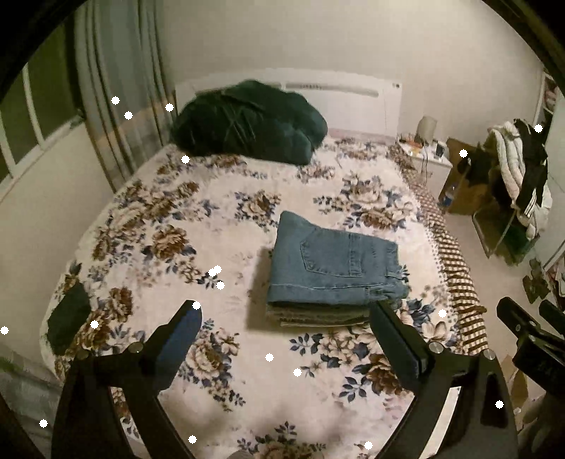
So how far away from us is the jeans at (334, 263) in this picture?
46.6 cm
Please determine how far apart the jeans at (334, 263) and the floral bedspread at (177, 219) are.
64.1 cm
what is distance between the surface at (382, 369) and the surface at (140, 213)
106.9 cm
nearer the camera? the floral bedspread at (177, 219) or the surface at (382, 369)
The surface at (382, 369)
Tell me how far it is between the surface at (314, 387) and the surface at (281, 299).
24.8 cm
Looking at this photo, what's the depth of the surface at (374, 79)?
115.2 cm
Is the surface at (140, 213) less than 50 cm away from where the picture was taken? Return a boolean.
False
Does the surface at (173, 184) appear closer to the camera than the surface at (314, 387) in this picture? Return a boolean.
False
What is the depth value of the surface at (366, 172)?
103.0 cm
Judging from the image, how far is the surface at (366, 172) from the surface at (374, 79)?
85.2 cm
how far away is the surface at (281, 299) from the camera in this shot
40.0 cm
